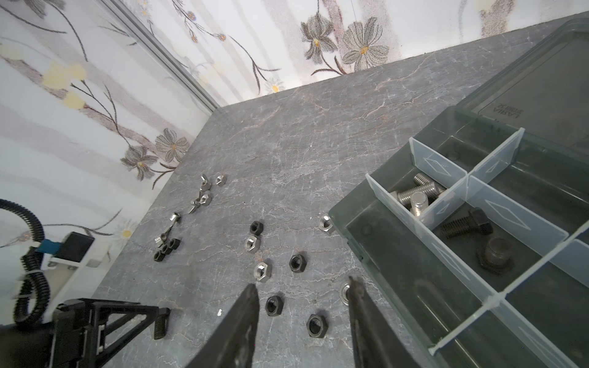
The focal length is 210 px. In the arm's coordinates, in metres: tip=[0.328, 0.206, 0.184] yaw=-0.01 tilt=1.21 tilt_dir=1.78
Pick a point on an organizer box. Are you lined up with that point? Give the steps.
Organizer box: at (376, 254)
Spot straight below the gripper: (384, 330)
Error right in the image ≈ 0.008 m (measured in the arm's xy plane; from this camera angle, the point appears left of the landing spot)
Error up in the image ≈ 0.070 m
Image right, in the arm's axes = (cos(yaw), sin(yaw)) = (cos(-0.01), sin(-0.01)) = (1.000, -0.010)
Image up, in the arm's axes = (-sin(yaw), cos(yaw)) = (0.010, 1.000)
Move = error right × image right + error up × image up = 0.008 × (1.000, -0.010) + 0.070 × (0.010, 1.000) = (0.009, 0.070) m
Target = tip + move = (0.328, 0.206) + (0.009, 0.070) = (0.337, 0.276) m
Distance to move = √(0.009² + 0.070²) = 0.071 m
Lined up (within 0.02 m)? 0.071 ≥ 0.02, so no
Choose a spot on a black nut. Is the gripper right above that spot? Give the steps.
Black nut: at (274, 305)
Spot straight below the gripper: (384, 330)
Error right in the image ≈ -0.137 m
Error up in the image ≈ 0.033 m
Image right, in the arm's axes = (cos(yaw), sin(yaw)) = (cos(-0.01), sin(-0.01)) = (1.000, -0.010)
Image up, in the arm's axes = (-sin(yaw), cos(yaw)) = (0.010, 1.000)
Move = error right × image right + error up × image up = -0.137 × (1.000, -0.010) + 0.033 × (0.010, 1.000) = (-0.137, 0.034) m
Target = tip + move = (0.328, 0.206) + (-0.137, 0.034) = (0.191, 0.240) m
Distance to move = √((-0.137)² + 0.034²) = 0.141 m
Lined up (within 0.02 m)? 0.141 ≥ 0.02, so no
